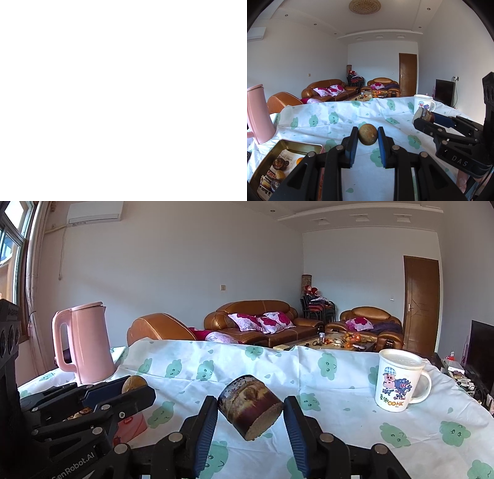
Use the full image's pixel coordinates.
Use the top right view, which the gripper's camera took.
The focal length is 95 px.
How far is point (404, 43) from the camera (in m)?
3.556
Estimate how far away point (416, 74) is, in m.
3.867
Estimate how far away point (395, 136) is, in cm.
27.9
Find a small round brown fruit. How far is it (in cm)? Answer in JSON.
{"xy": [367, 134], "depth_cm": 10.6}
